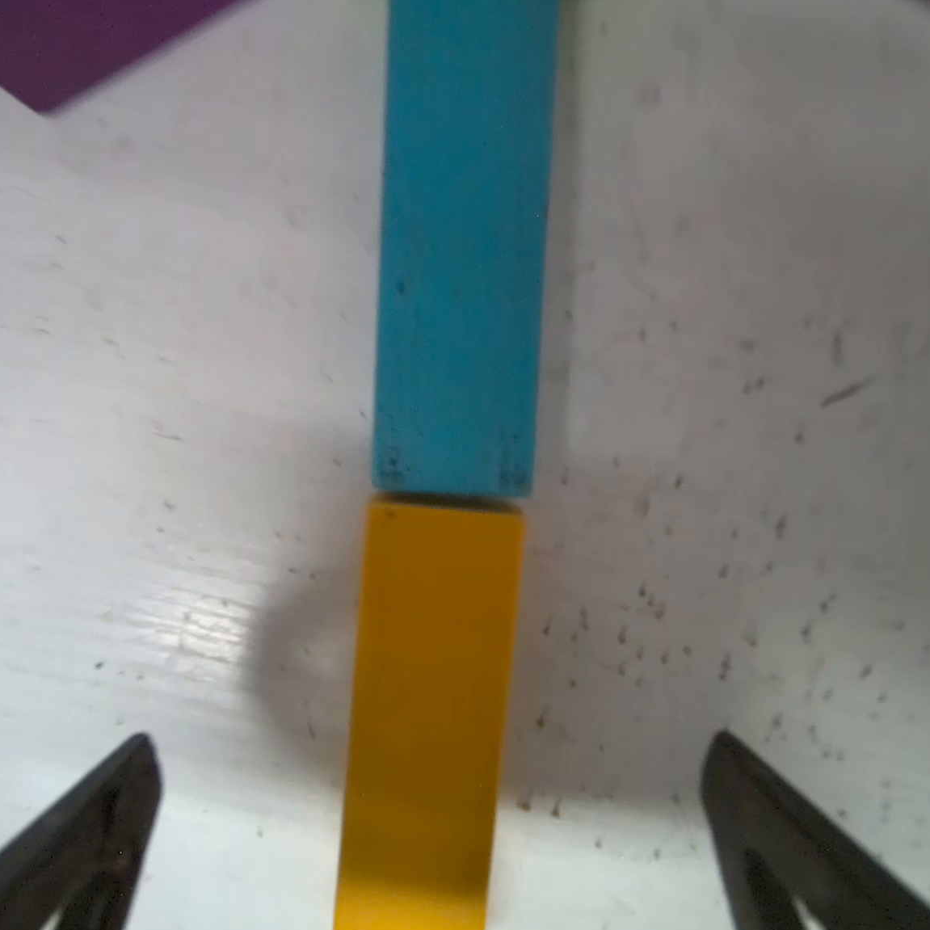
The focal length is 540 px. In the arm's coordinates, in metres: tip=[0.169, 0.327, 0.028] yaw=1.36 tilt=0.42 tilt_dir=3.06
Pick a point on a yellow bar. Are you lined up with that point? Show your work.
Yellow bar: pixel (444, 556)
Going straight down, the gripper lands at: (436, 745)
Offset right in the image ≈ 0.002 m
Offset up in the image ≈ 0.033 m
Image right, in the arm's axes = (cos(yaw), sin(yaw)) = (cos(1.36), sin(1.36)) = (0.209, 0.978)
Image up, in the arm's axes = (-sin(yaw), cos(yaw)) = (-0.978, 0.209)
Move = offset right · image right + offset up · image up = 0.002 · (0.209, 0.978) + 0.033 · (-0.978, 0.209) = (-0.032, 0.009) m
Goal = tip + move = (0.169, 0.327) + (-0.032, 0.009) = (0.137, 0.336) m
Length of the move = √((-0.032)² + 0.009²) = 0.033 m
Lined up (within 0.02 m)? 0.033 ≥ 0.02, so no
